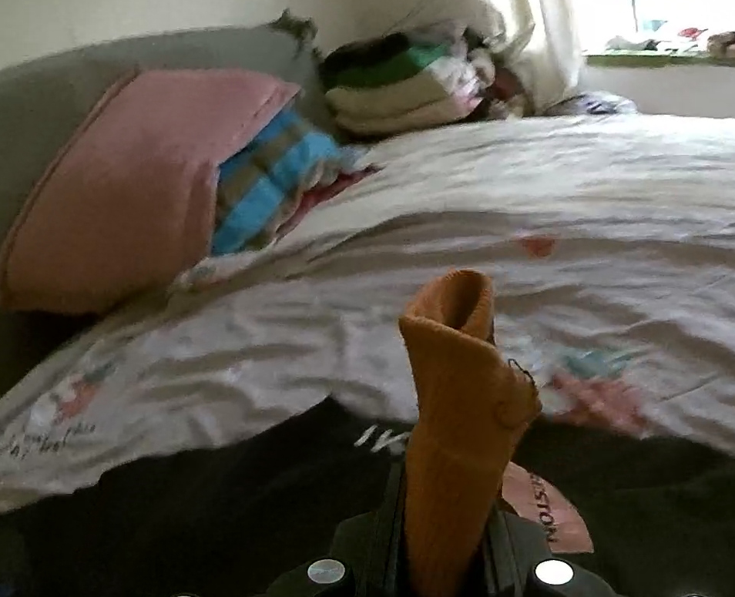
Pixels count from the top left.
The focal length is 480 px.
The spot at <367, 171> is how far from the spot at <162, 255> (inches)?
Roughly 24.2 inches in a straight line.
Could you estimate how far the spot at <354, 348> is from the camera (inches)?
Estimated at 17.1 inches.
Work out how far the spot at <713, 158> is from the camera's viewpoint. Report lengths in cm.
Close to 75.9 centimeters.
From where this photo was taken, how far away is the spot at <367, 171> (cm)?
Close to 113.3 centimeters.
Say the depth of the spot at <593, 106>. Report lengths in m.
1.955 meters, roughly.
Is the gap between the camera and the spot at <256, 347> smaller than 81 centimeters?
yes
